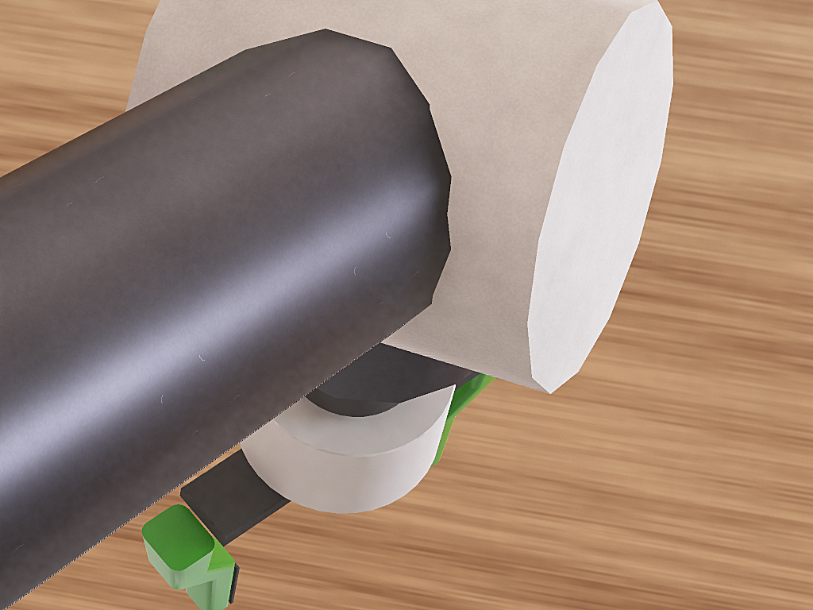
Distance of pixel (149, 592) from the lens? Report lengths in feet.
5.4 feet

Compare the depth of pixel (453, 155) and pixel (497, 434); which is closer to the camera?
pixel (453, 155)

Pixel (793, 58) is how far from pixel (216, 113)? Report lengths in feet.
2.1 feet

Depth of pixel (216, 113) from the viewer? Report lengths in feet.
2.4 feet

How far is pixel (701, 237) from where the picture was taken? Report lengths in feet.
4.6 feet

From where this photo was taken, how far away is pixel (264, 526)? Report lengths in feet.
5.2 feet

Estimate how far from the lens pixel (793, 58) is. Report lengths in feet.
4.4 feet

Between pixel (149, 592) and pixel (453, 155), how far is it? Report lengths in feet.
3.0 feet

